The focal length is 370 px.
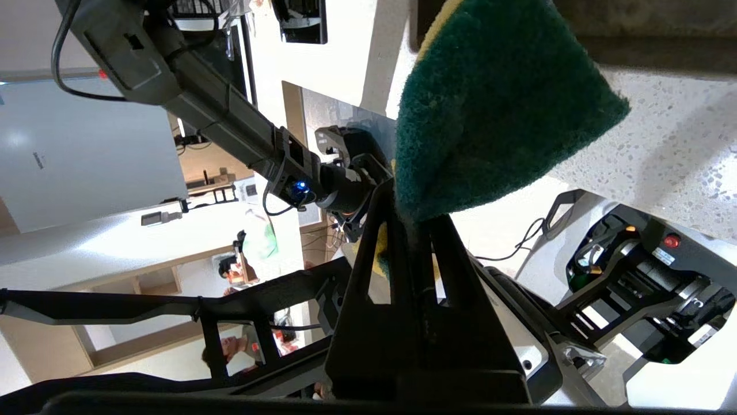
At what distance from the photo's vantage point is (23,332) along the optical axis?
275.1 cm

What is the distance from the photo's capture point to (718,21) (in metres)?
0.38

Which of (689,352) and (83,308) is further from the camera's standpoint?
(689,352)

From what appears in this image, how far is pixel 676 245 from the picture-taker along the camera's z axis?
0.81m

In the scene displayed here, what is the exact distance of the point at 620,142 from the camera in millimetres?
287

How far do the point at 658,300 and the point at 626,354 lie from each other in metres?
0.25

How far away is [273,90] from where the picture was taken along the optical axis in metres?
1.24

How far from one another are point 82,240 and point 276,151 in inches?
120.05

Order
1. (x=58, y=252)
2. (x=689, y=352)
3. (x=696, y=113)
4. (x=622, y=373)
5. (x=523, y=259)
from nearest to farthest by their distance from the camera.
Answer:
(x=696, y=113)
(x=689, y=352)
(x=622, y=373)
(x=523, y=259)
(x=58, y=252)

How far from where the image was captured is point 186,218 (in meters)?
3.17

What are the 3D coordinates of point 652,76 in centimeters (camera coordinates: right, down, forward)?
(19.8, -9.3, 25.7)

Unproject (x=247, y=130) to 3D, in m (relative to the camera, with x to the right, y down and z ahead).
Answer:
(-0.165, -0.107, 0.500)

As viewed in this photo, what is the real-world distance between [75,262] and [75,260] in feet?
0.06

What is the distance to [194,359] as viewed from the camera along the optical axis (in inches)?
134.96

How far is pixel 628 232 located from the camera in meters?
0.92

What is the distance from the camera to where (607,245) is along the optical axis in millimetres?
966

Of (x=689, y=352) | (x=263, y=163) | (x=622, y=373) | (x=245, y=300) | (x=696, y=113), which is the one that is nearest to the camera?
(x=696, y=113)

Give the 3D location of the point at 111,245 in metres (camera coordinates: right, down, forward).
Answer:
(-2.034, 0.284, 2.894)

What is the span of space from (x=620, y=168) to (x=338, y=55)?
547 millimetres

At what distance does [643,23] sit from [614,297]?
2.301 feet

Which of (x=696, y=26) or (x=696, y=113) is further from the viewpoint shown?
(x=696, y=26)

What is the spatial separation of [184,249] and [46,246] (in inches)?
36.15
